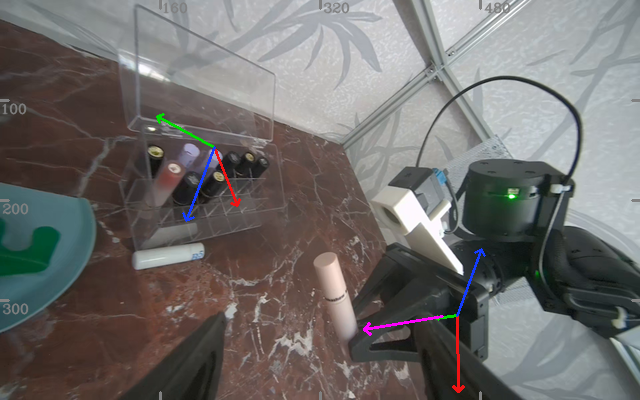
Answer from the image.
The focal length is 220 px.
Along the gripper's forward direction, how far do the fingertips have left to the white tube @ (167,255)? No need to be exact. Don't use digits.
fourteen centimetres
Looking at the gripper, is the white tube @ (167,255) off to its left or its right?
left
